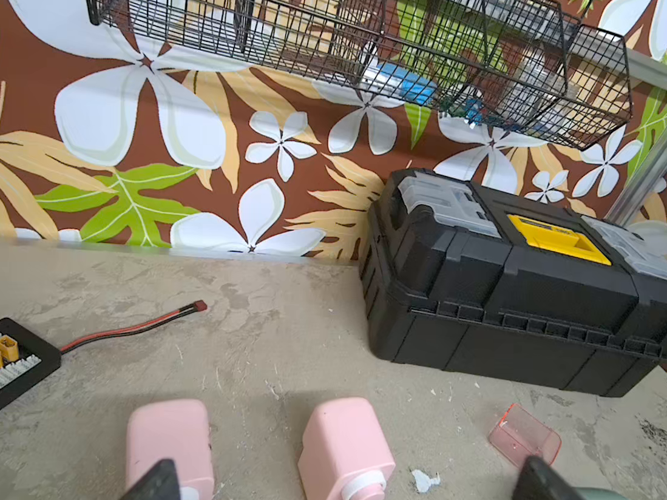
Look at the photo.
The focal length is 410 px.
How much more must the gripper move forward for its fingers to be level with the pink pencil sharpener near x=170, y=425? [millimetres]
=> 142 mm
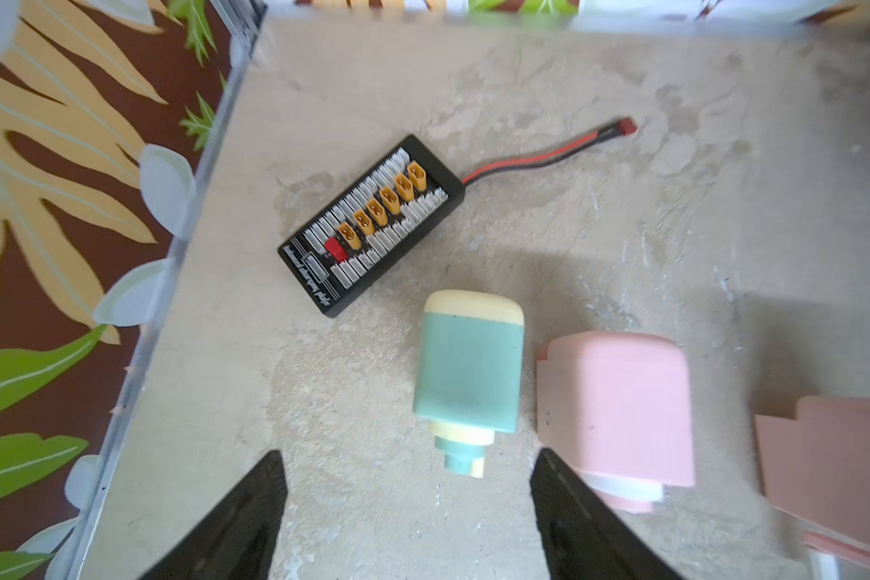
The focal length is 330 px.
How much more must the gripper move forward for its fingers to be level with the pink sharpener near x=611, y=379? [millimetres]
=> 56 mm
